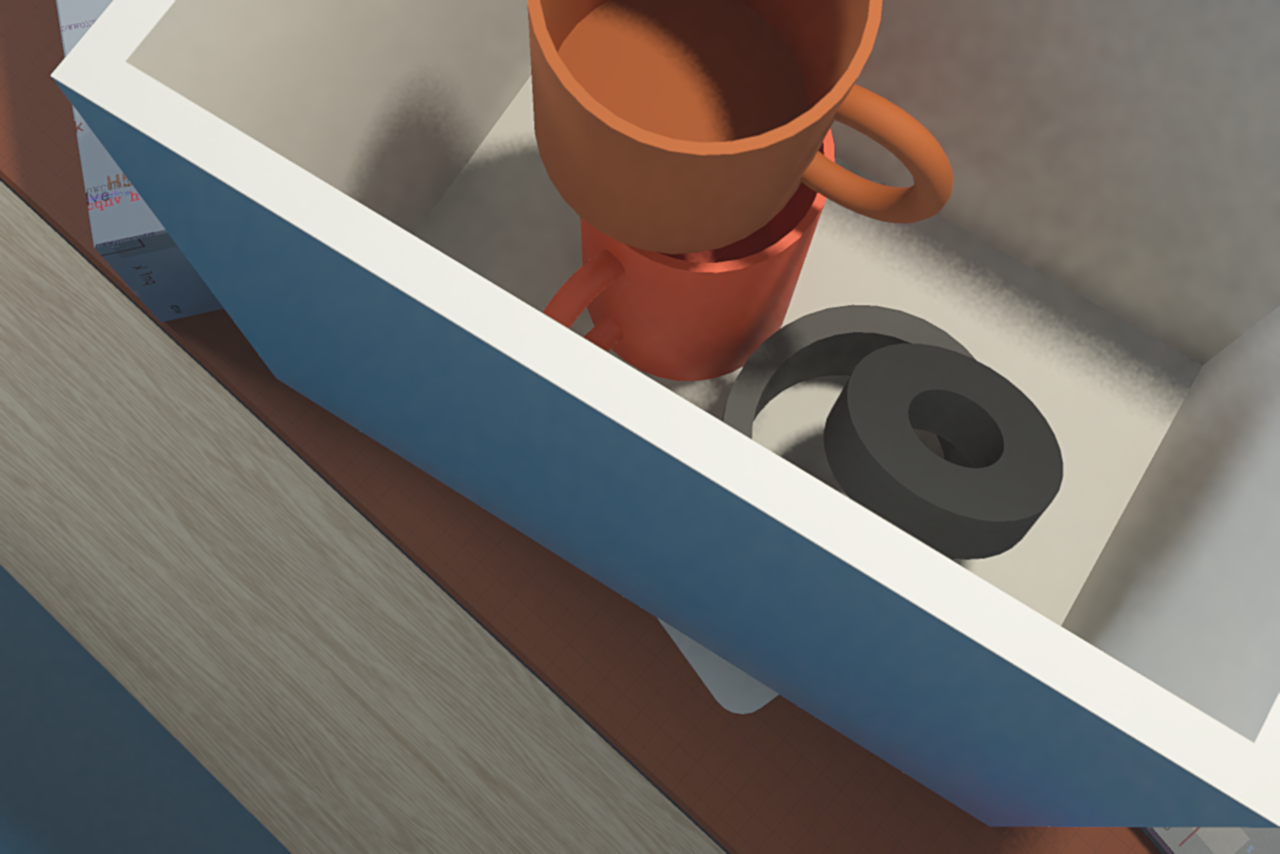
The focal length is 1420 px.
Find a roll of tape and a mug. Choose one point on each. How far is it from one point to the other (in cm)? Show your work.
Roll of tape: pixel (927, 482), depth ≈ 41.5 cm
Mug: pixel (714, 98), depth ≈ 42.6 cm
Difference in the image plane ≈ 13.0 cm
Depth difference = 42.6 - 41.5 = 1.1 cm
Total distance = sqrt(difference in the image plane^2 + depth difference^2) = sqrt(13.0^2 + 1.1^2) = 13.0 cm
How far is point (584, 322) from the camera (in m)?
0.529
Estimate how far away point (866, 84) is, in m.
0.494
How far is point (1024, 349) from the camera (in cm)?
53.0
